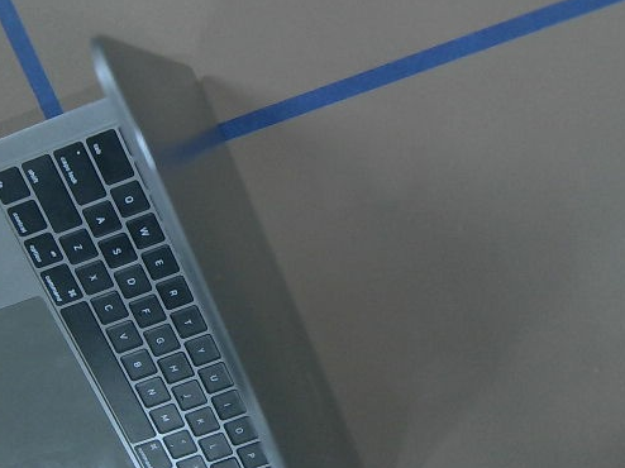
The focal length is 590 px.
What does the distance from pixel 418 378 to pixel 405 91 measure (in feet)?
0.570

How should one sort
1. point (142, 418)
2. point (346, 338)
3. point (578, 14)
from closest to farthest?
point (578, 14) → point (142, 418) → point (346, 338)

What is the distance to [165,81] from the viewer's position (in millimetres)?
255

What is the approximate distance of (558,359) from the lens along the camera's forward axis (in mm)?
355

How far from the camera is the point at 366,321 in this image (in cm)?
35.2

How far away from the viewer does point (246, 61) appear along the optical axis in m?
0.308

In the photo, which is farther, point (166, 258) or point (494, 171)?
point (494, 171)

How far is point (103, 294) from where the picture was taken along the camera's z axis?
303 millimetres

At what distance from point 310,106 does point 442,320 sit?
0.485 feet

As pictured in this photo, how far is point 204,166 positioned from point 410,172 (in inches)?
4.63

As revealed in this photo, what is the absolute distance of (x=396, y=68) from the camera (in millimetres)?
307

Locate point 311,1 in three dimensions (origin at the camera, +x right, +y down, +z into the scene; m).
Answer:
(0.000, -0.119, 0.299)

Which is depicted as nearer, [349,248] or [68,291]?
[68,291]

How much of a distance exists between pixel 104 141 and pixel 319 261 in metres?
0.133

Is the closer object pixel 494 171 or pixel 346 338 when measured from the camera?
pixel 494 171

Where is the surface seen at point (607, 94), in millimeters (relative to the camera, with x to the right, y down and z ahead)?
(158, -75, 308)

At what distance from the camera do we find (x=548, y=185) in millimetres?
323

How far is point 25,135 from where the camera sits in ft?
0.930

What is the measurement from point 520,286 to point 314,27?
0.188 metres

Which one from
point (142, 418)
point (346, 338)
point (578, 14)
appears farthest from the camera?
point (346, 338)

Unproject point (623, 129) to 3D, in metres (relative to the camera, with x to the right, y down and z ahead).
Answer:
(0.168, -0.057, 0.313)

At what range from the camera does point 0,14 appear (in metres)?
0.298

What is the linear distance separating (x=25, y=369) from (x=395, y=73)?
0.252m
